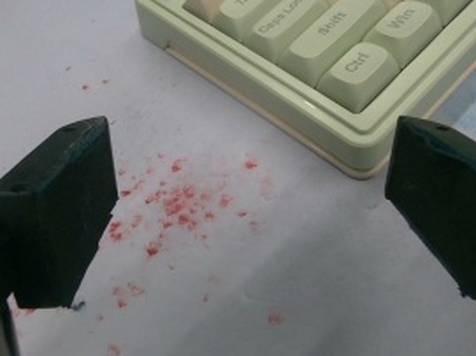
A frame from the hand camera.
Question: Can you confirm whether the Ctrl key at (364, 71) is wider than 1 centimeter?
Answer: Yes.

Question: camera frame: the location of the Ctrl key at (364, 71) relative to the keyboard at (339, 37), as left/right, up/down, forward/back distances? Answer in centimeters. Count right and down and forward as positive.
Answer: (+0.5, +1.4, -0.9)

